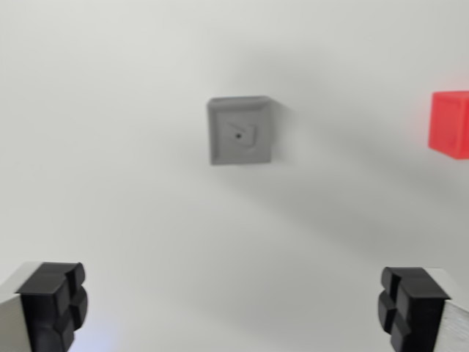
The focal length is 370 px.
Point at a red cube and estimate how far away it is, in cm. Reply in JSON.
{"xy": [450, 109], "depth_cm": 33.0}
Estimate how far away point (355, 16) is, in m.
0.34
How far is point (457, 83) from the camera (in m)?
0.36
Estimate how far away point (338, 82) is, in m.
0.36
